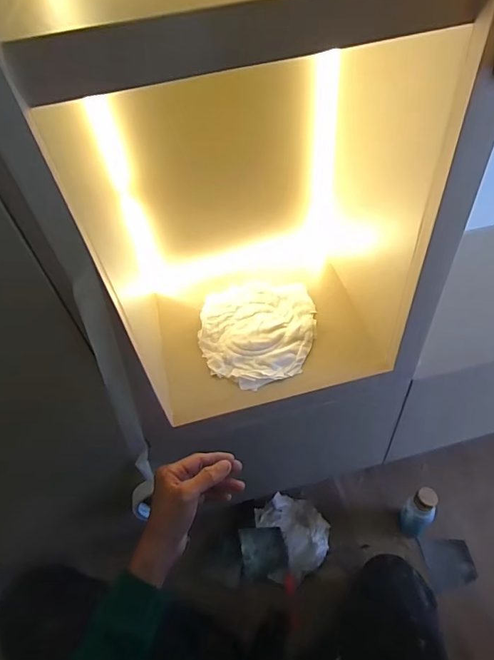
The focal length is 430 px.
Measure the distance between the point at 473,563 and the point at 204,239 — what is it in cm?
88.9

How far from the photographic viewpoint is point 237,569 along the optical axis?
907 millimetres

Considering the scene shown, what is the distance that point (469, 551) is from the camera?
0.921 metres

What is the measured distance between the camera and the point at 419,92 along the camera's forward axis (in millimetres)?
548

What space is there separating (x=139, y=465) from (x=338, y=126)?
575mm

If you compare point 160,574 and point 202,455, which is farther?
point 202,455

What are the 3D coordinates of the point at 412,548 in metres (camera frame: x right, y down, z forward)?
(0.356, 0.470, 0.910)

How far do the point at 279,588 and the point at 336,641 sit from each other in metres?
0.290

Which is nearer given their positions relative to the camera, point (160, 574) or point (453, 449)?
point (160, 574)

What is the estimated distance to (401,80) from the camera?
54.6 cm

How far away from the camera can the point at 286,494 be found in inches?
39.52

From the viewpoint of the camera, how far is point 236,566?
909mm

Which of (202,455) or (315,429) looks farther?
(315,429)

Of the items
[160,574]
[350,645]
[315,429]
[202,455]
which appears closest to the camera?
[160,574]

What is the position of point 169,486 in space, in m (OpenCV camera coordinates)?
(-0.088, 0.177, 0.485)

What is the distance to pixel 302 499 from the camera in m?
1.010

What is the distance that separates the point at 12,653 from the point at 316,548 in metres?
0.582

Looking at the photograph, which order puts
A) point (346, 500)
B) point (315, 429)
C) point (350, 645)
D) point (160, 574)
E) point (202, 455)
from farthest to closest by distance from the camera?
point (346, 500)
point (315, 429)
point (350, 645)
point (202, 455)
point (160, 574)

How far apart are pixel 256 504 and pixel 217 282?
530mm

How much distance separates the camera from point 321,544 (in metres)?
0.914

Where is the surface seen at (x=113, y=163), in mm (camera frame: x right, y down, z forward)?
(-190, -236, 615)

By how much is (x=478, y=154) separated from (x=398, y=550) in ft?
2.714

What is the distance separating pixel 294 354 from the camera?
0.634m
